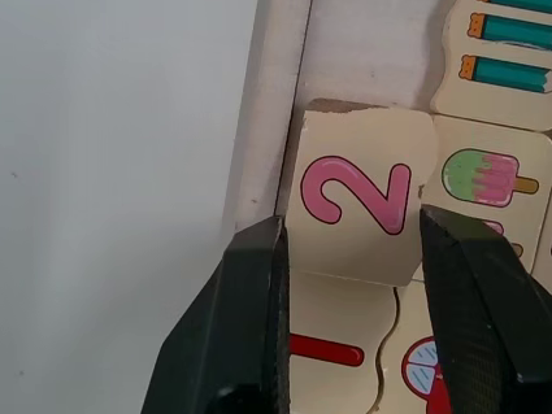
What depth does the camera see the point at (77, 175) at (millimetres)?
117 mm

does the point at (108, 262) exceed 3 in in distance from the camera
yes

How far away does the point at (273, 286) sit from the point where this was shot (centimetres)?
8 cm

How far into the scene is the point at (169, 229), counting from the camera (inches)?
5 in

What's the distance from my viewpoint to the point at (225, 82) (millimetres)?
109 mm

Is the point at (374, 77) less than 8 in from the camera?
yes

